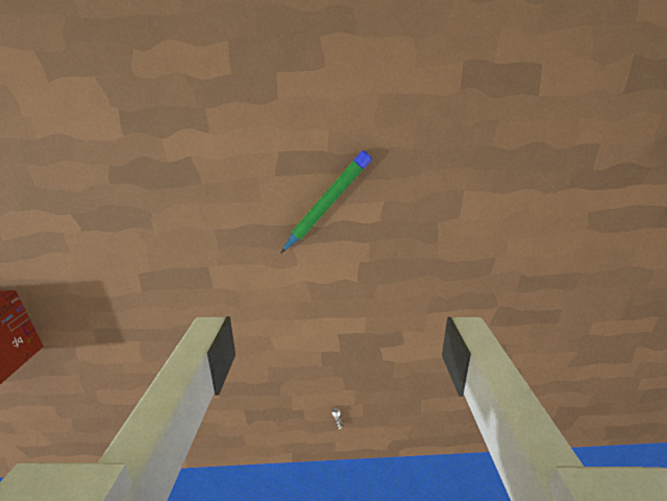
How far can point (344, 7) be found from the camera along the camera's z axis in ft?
0.70

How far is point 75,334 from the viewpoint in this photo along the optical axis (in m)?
0.30

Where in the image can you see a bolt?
(338, 418)

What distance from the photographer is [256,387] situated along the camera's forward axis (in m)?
0.34

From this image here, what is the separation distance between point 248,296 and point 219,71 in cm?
17.5

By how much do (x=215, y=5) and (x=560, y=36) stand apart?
0.23 m

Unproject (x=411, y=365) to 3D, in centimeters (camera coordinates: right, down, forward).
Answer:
(7.7, 11.4, 33.2)

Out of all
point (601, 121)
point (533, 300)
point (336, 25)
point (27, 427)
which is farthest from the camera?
point (27, 427)

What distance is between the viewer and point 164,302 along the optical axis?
0.965 ft

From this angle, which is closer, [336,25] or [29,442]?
[336,25]

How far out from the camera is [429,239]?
27.8 cm

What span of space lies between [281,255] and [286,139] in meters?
0.09

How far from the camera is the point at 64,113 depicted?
0.760 feet

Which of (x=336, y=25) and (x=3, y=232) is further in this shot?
(x=3, y=232)

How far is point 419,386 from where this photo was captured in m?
0.34

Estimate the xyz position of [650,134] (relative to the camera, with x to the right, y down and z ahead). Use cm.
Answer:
(23.6, -8.6, 25.0)

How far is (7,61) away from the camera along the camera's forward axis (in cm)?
21.8

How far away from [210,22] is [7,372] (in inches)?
12.29

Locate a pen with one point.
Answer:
(328, 198)
